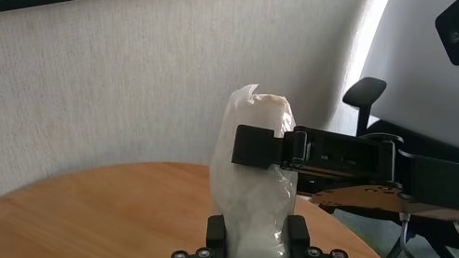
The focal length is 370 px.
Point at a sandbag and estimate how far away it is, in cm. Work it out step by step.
Position in the image: (257, 205)
Endpoints: (211, 189), (295, 189)
Size in the image = 295 - 211 = 84 px
True size ~ 3.9 cm
Distance from the camera = focal length * true size / size in the image = 370 * 3.9 / 84 = 17.2 cm
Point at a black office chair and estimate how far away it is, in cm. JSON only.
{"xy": [365, 98], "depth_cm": 111.7}
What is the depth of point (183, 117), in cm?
70.2
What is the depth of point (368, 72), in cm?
132.0
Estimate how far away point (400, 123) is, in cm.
127.5
